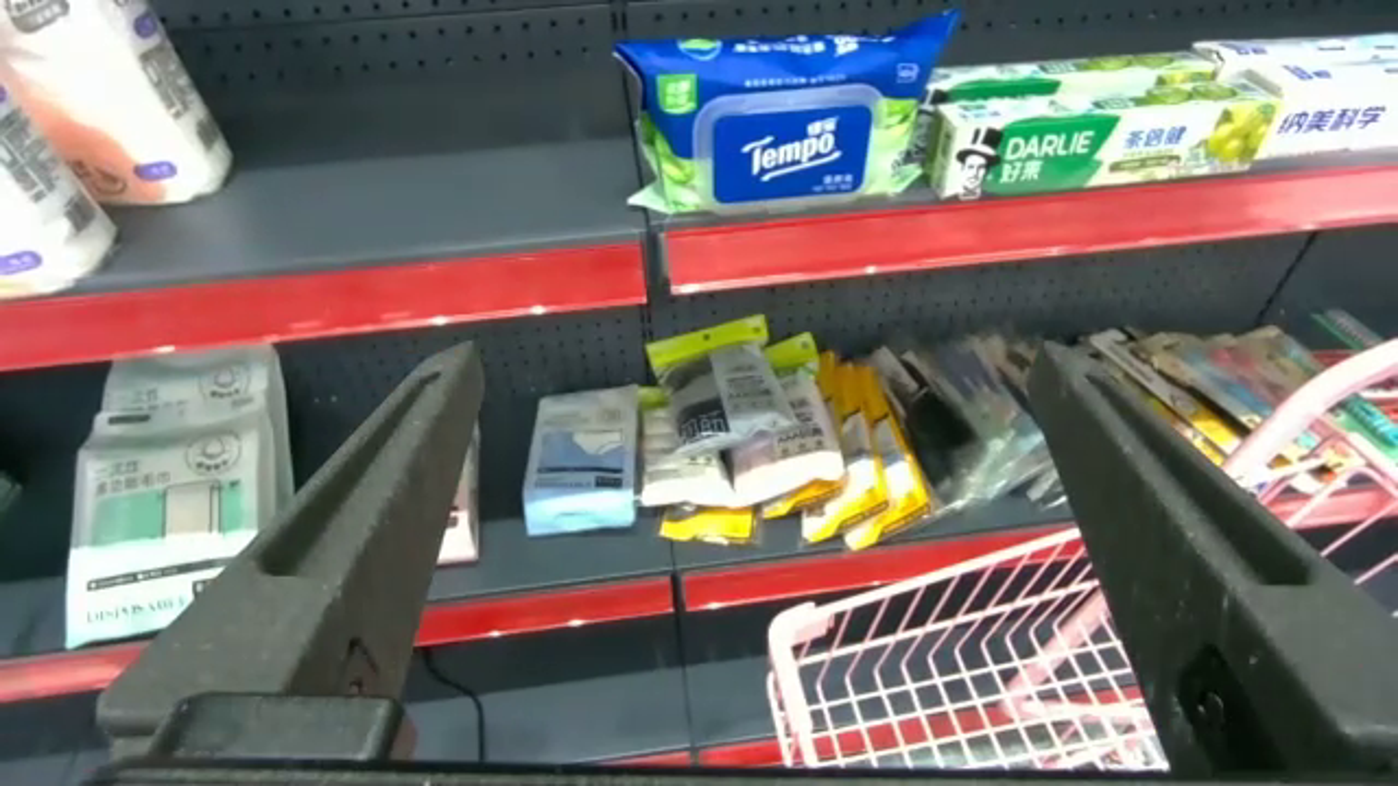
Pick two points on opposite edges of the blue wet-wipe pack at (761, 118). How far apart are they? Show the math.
True size: about 16.6 cm
Endpoints: (639, 130), (918, 104)
Size in pixels = sqrt((918 - 639)^2 + (130 - 104)^2) = 280 px
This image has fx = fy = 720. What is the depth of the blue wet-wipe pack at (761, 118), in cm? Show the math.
Distance = focal length * true size / size in pixels = 720 * 16.6 / 280 = 42.7 cm
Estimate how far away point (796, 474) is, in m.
0.754
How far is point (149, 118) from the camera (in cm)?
46.3
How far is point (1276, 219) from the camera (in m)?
0.501
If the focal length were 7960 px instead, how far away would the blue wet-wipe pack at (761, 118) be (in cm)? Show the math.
Distance = focal length * true size / size in pixels = 7960 * 16.6 / 280 = 471.9 cm
